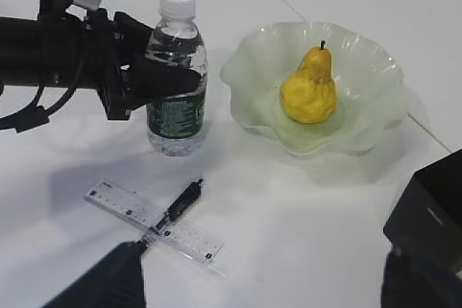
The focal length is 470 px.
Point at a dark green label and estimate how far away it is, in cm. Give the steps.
Location: (173, 117)
Edges: (148, 123), (203, 111)
Apparent size = sqrt((203 - 148)^2 + (123 - 111)^2) = 56 px
Physical size ≈ 5.9 cm
Distance = focal length * physical size / apparent size = 470 * 5.9 / 56 = 49.5 cm
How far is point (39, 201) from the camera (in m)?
0.489
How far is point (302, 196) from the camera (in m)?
0.513
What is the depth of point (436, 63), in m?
0.668
